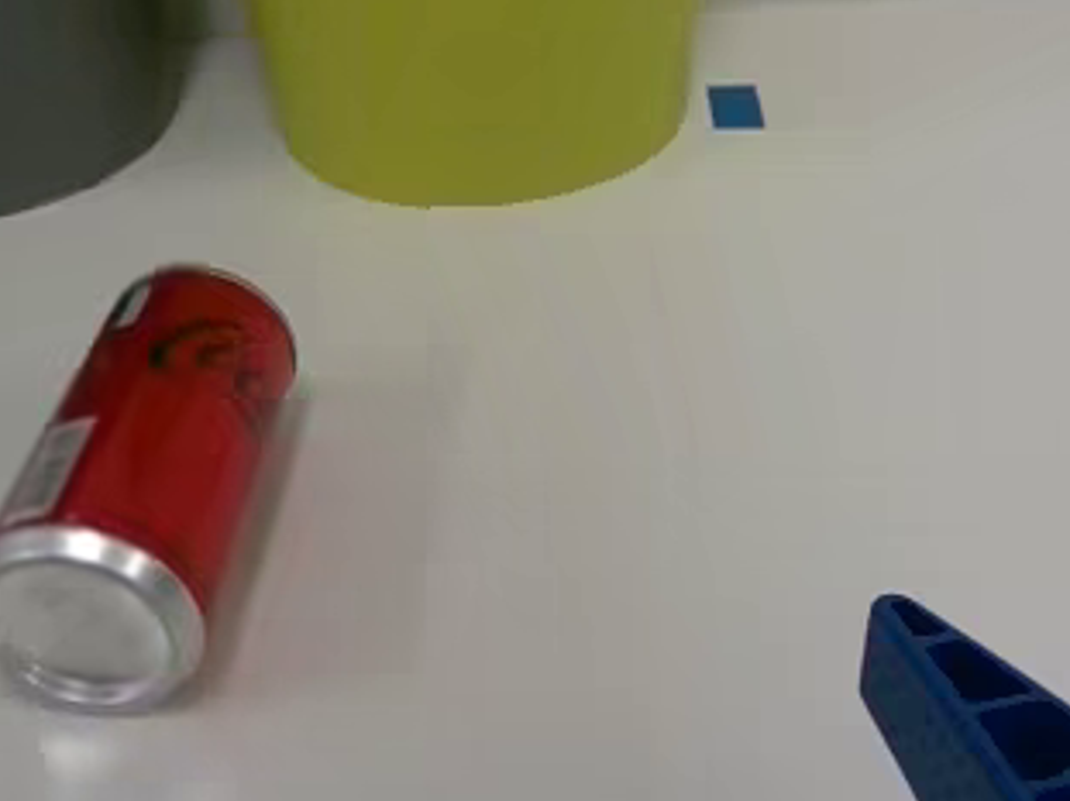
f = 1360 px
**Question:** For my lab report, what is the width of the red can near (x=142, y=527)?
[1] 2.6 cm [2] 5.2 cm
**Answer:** 2

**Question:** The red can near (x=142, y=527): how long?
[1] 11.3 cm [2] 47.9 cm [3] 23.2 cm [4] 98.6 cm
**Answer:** 1

